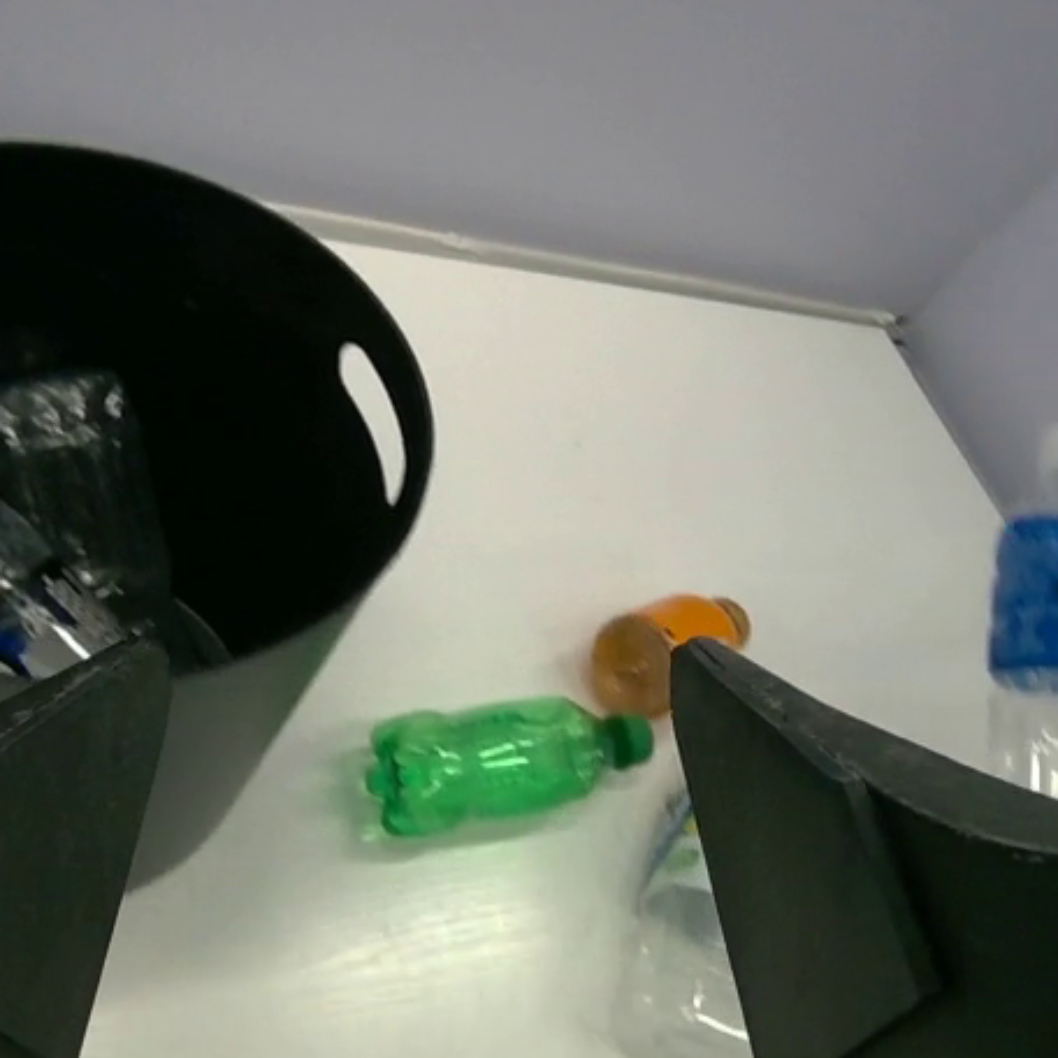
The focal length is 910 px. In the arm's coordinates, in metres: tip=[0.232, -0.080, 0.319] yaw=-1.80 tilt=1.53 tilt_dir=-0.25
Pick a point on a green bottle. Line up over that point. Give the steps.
Green bottle: pixel (527, 755)
Spot straight below the gripper: (186, 992)
Error right in the picture ≈ 0.144 m
Error up in the picture ≈ 0.110 m
Picture right, in the arm's axes = (cos(yaw), sin(yaw)) = (cos(-1.80), sin(-1.80)) = (-0.227, -0.974)
Picture up, in the arm's axes = (-sin(yaw), cos(yaw)) = (0.974, -0.227)
Move = error right · picture right + error up · picture up = 0.144 · (-0.227, -0.974) + 0.110 · (0.974, -0.227) = (0.074, -0.165) m
Goal = tip + move = (0.232, -0.080) + (0.074, -0.165) = (0.306, -0.245) m
Length of the move = √(0.074² + (-0.165)²) = 0.181 m
Already lined up (within 0.02 m)? 0.181 ≥ 0.02, so no
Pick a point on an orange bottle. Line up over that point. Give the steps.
Orange bottle: pixel (629, 650)
Spot straight below the gripper: (186, 992)
Error right in the picture ≈ 0.215 m
Error up in the picture ≈ 0.187 m
Picture right, in the arm's axes = (cos(yaw), sin(yaw)) = (cos(-1.80), sin(-1.80)) = (-0.227, -0.974)
Picture up, in the arm's axes = (-sin(yaw), cos(yaw)) = (0.974, -0.227)
Move = error right · picture right + error up · picture up = 0.215 · (-0.227, -0.974) + 0.187 · (0.974, -0.227) = (0.133, -0.252) m
Goal = tip + move = (0.232, -0.080) + (0.133, -0.252) = (0.365, -0.332) m
Length of the move = √(0.133² + (-0.252)²) = 0.285 m
Already lined up (within 0.02 m)? 0.285 ≥ 0.02, so no
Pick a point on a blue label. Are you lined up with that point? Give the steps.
Blue label: pixel (1038, 632)
Spot straight below the gripper: (186, 992)
Error right in the picture ≈ 0.287 m
Error up in the picture ≈ 0.110 m
Picture right, in the arm's axes = (cos(yaw), sin(yaw)) = (cos(-1.80), sin(-1.80)) = (-0.227, -0.974)
Picture up, in the arm's axes = (-sin(yaw), cos(yaw)) = (0.974, -0.227)
Move = error right · picture right + error up · picture up = 0.287 · (-0.227, -0.974) + 0.110 · (0.974, -0.227) = (0.042, -0.305) m
Goal = tip + move = (0.232, -0.080) + (0.042, -0.305) = (0.274, -0.385) m
Length of the move = √(0.042² + (-0.305)²) = 0.308 m
Lined up (within 0.02 m)? 0.308 ≥ 0.02, so no
